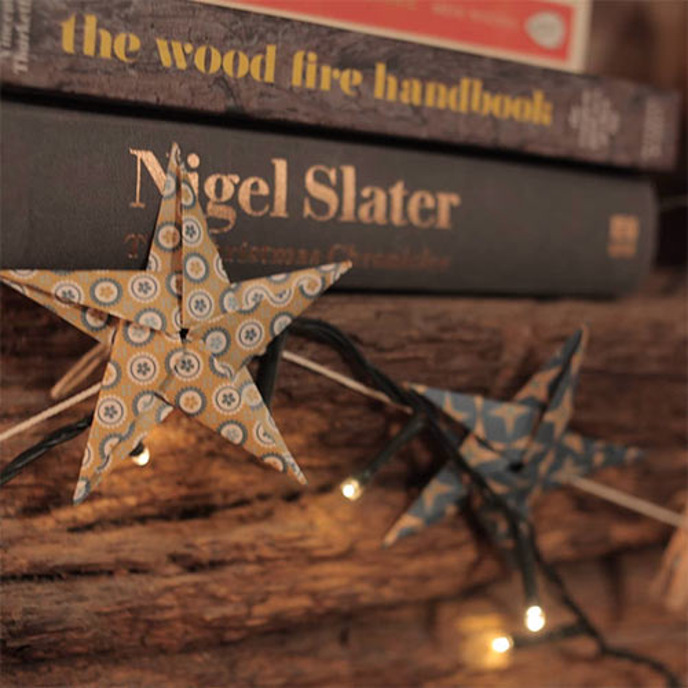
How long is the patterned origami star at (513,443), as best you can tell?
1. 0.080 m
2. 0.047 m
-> 1
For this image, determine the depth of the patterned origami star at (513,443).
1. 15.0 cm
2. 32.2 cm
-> 2
